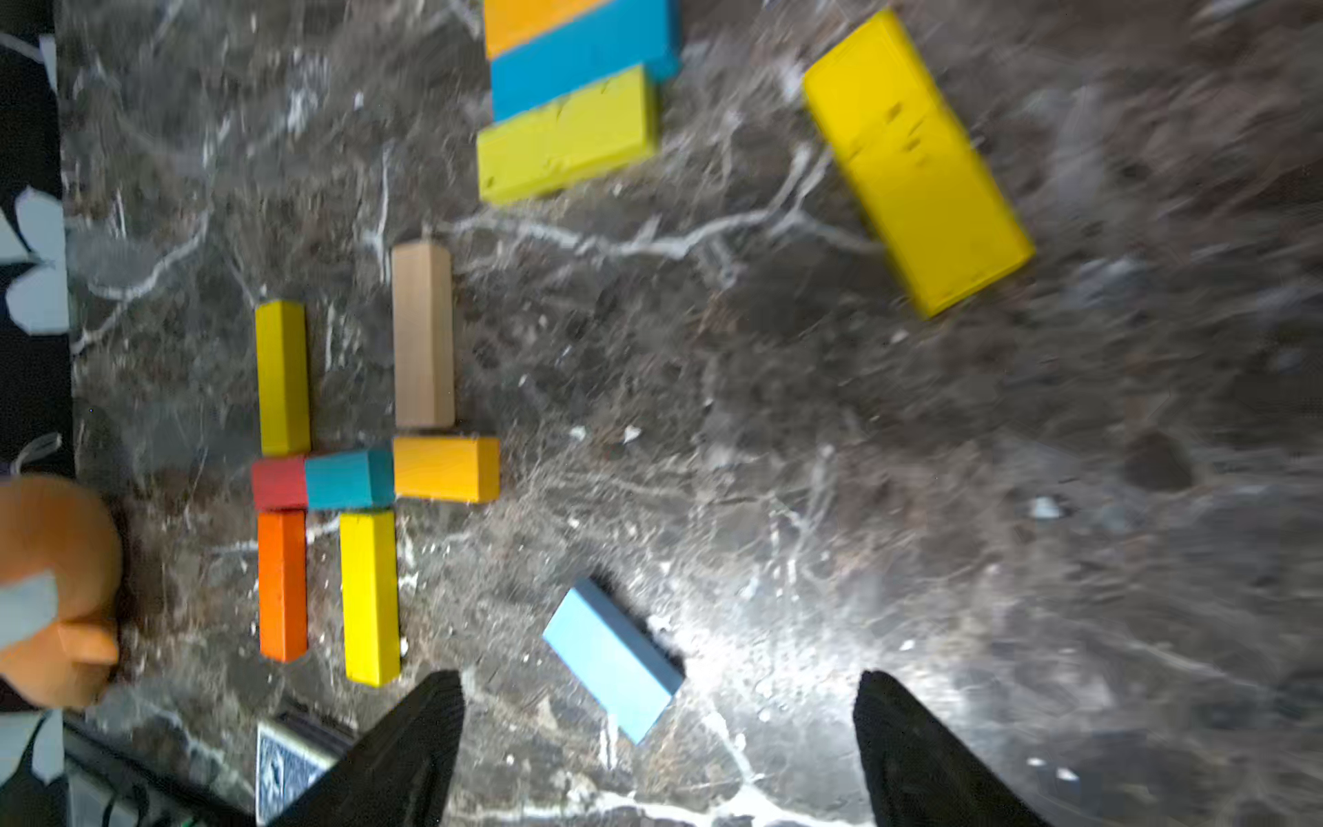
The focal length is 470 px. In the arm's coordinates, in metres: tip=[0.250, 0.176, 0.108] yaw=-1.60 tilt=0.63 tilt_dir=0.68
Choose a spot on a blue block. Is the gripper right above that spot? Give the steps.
Blue block: pixel (613, 659)
Where the gripper would land: (765, 563)
Offset right in the picture ≈ -0.061 m
Offset up in the picture ≈ -0.043 m
Picture right, in the arm's axes = (cos(yaw), sin(yaw)) = (cos(-1.60), sin(-1.60)) = (-0.029, -1.000)
Picture up, in the arm's axes = (-sin(yaw), cos(yaw)) = (1.000, -0.029)
Move = offset right * picture right + offset up * picture up = -0.061 * (-0.029, -1.000) + (-0.043) * (1.000, -0.029) = (-0.041, 0.062) m
Goal = tip + move = (0.250, 0.176) + (-0.041, 0.062) = (0.209, 0.238) m
Distance to move = sqrt((-0.041)^2 + 0.062^2) = 0.074 m
Lined up (within 0.02 m)? 0.074 >= 0.02, so no
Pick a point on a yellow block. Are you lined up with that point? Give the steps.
Yellow block: pixel (590, 133)
Where the gripper would land: (765, 563)
Offset right in the picture ≈ -0.072 m
Offset up in the picture ≈ 0.167 m
Picture right, in the arm's axes = (cos(yaw), sin(yaw)) = (cos(-1.60), sin(-1.60)) = (-0.029, -1.000)
Picture up, in the arm's axes = (-sin(yaw), cos(yaw)) = (1.000, -0.029)
Move = offset right * picture right + offset up * picture up = -0.072 * (-0.029, -1.000) + 0.167 * (1.000, -0.029) = (0.169, 0.067) m
Goal = tip + move = (0.250, 0.176) + (0.169, 0.067) = (0.419, 0.243) m
Distance to move = sqrt(0.169^2 + 0.067^2) = 0.182 m
Lined up (within 0.02 m)? 0.182 >= 0.02, so no
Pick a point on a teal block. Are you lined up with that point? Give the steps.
Teal block: pixel (351, 480)
Where the gripper would land: (765, 563)
Offset right in the picture ≈ -0.230 m
Offset up in the picture ≈ 0.019 m
Picture right, in the arm's axes = (cos(yaw), sin(yaw)) = (cos(-1.60), sin(-1.60)) = (-0.029, -1.000)
Picture up, in the arm's axes = (-sin(yaw), cos(yaw)) = (1.000, -0.029)
Move = offset right * picture right + offset up * picture up = -0.230 * (-0.029, -1.000) + 0.019 * (1.000, -0.029) = (0.026, 0.229) m
Goal = tip + move = (0.250, 0.176) + (0.026, 0.229) = (0.276, 0.405) m
Distance to move = sqrt(0.026^2 + 0.229^2) = 0.230 m
Lined up (within 0.02 m)? 0.230 >= 0.02, so no
